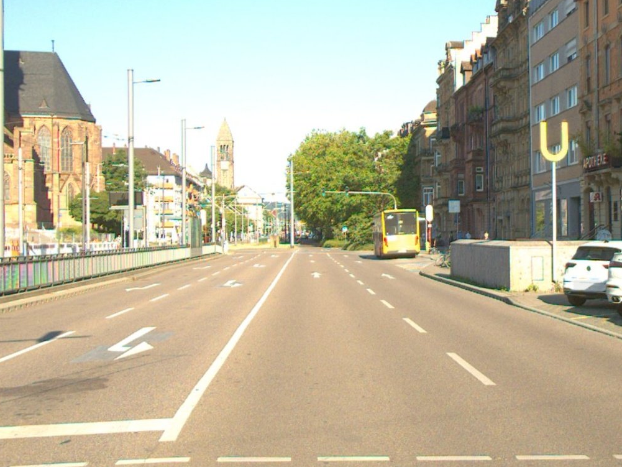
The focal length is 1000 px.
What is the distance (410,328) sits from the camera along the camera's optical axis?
17.2m

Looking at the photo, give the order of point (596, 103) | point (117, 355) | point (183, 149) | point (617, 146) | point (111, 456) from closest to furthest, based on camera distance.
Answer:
point (111, 456)
point (117, 355)
point (617, 146)
point (596, 103)
point (183, 149)

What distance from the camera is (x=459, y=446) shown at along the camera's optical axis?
291 inches

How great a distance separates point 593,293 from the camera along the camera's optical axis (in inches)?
864

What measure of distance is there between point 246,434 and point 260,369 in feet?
12.9

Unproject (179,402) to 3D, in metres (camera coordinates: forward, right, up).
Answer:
(9.43, -1.20, -1.49)

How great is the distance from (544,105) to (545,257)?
144 feet

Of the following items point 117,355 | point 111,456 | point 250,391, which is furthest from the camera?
point 117,355

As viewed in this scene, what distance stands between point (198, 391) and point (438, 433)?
10.0ft

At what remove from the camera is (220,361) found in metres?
12.5

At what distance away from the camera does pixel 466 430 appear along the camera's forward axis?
795 centimetres

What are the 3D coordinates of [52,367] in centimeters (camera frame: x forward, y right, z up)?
(1281, -319, -158)

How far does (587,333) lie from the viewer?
16.0m

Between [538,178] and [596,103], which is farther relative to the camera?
[538,178]

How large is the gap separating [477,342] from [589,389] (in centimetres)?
463

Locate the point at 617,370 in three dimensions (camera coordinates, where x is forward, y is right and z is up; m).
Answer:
(11.45, 3.56, -1.52)

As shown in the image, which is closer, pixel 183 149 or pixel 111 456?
pixel 111 456

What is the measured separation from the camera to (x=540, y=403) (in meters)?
9.12

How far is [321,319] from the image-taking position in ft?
61.8

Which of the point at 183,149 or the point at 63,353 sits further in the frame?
the point at 183,149

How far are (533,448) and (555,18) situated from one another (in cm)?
6237

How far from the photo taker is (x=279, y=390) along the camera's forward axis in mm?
10035

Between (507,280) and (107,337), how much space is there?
1412 centimetres
